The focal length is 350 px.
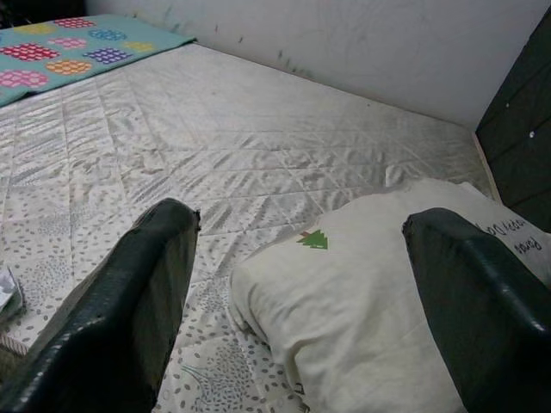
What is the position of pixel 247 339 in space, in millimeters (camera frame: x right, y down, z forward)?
(-38, 193, 503)

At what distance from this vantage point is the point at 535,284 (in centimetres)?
6.5

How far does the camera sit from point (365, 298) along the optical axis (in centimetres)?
40.5

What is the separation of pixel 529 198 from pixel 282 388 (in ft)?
2.486

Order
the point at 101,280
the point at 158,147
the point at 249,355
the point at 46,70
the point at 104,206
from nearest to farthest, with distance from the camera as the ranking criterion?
1. the point at 101,280
2. the point at 249,355
3. the point at 104,206
4. the point at 158,147
5. the point at 46,70

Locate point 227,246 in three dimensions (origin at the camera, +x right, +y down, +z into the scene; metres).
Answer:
(-0.084, 0.077, 0.637)

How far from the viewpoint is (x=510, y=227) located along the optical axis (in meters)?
0.571

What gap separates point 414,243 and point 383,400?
1.009 feet

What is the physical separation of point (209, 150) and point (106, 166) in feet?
0.791

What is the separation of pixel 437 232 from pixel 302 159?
859 millimetres

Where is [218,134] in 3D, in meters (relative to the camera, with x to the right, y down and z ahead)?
(-0.151, -0.187, 0.954)

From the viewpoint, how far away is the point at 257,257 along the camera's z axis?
1.648 feet

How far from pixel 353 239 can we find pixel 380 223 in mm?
58

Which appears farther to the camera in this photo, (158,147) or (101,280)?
(158,147)

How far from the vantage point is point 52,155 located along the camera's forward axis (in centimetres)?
75.2

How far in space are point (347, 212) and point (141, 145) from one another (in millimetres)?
544

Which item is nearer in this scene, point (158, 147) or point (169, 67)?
point (158, 147)

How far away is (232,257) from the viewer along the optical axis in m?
0.619

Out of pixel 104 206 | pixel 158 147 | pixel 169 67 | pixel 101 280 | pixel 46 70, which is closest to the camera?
pixel 101 280

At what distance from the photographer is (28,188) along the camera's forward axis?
2.176 feet

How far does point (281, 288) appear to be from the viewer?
0.444 metres

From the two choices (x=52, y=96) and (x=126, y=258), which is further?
(x=52, y=96)

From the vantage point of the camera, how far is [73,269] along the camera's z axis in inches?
21.21
